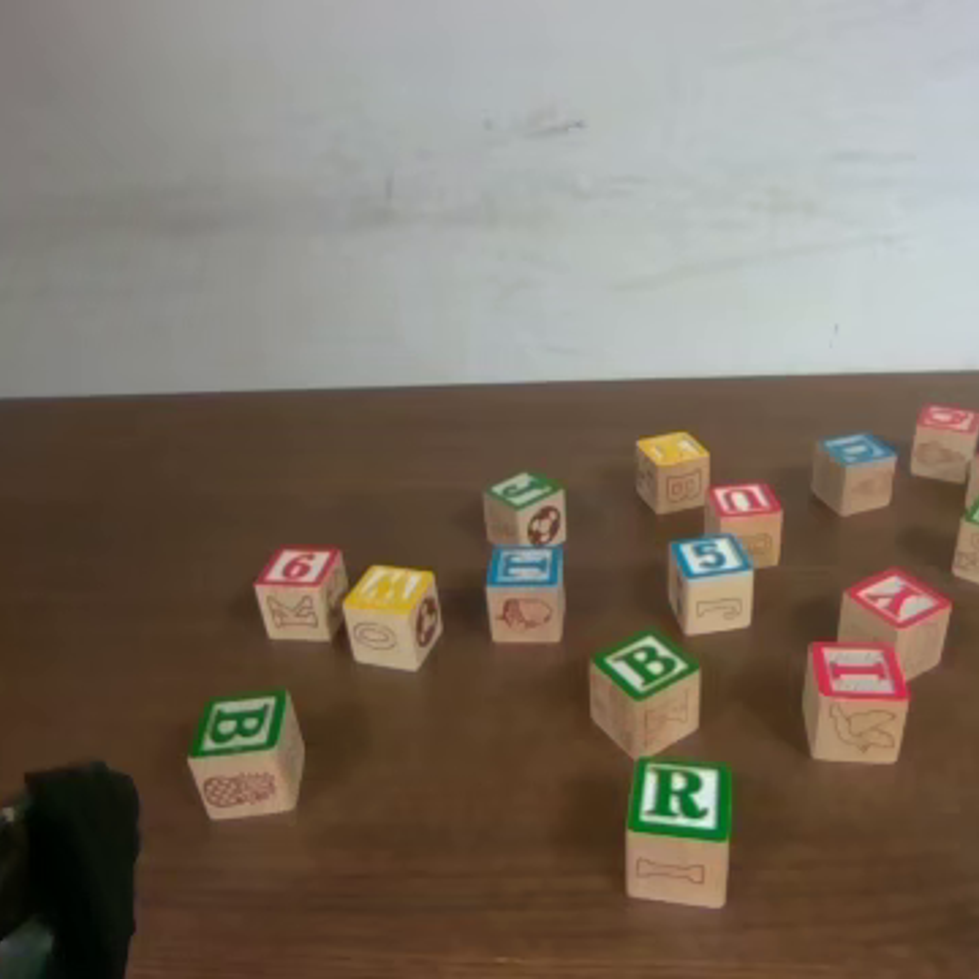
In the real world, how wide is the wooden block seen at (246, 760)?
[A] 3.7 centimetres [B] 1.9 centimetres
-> A
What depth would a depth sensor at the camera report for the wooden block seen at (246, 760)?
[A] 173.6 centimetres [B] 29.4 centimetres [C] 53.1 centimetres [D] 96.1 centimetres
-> B
